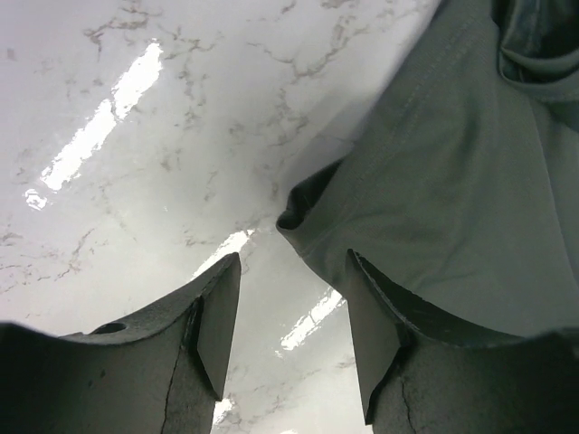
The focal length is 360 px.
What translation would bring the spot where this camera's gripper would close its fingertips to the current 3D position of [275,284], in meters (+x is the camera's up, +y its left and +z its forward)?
(-0.017, 0.009, 0.044)

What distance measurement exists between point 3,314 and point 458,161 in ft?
0.77

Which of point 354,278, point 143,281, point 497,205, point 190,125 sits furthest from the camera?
point 497,205

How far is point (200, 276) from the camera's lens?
0.12m

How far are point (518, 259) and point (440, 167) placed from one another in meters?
0.10

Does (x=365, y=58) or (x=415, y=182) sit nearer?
(x=365, y=58)

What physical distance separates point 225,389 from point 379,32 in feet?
0.69

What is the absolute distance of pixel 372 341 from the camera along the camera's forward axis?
3.90 inches

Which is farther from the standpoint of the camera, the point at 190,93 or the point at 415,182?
the point at 415,182

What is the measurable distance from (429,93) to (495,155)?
2.11 inches

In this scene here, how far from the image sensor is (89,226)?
0.16 m

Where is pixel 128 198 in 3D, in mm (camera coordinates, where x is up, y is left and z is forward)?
(9, 75, 159)

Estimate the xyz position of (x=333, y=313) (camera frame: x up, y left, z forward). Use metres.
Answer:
(-0.056, -0.023, 0.210)

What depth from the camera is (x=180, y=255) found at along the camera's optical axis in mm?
174

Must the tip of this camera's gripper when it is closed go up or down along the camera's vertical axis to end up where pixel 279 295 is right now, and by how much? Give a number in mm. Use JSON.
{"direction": "down", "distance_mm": 24}

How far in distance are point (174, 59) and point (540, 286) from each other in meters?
0.27

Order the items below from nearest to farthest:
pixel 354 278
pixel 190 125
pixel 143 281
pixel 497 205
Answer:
pixel 354 278, pixel 190 125, pixel 143 281, pixel 497 205

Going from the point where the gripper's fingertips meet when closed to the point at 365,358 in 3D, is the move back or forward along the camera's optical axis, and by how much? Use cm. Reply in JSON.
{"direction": "back", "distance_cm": 4.1}

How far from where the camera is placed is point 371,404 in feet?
0.33

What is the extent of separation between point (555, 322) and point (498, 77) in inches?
7.68

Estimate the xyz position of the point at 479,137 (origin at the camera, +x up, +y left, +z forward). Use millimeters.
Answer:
(42, -95, 181)

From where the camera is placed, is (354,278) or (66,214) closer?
(354,278)

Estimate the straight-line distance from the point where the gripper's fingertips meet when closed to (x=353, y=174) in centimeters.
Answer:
4.8

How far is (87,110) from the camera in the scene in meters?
0.14

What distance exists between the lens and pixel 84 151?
14.8 centimetres

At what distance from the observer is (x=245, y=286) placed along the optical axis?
18.9 cm

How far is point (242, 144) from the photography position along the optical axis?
0.534 ft
